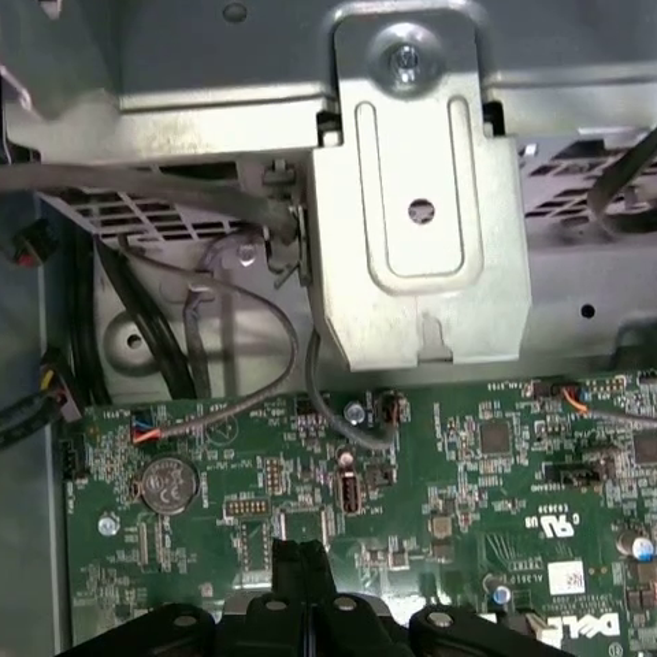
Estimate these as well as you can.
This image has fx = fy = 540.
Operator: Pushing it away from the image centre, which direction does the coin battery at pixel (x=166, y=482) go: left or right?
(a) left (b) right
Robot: a
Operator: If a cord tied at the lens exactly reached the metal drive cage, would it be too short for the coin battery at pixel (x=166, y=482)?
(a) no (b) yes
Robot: b
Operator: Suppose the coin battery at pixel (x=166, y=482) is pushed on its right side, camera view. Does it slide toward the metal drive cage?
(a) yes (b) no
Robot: b
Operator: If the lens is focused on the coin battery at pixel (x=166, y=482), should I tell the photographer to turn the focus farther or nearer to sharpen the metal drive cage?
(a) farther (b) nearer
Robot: b
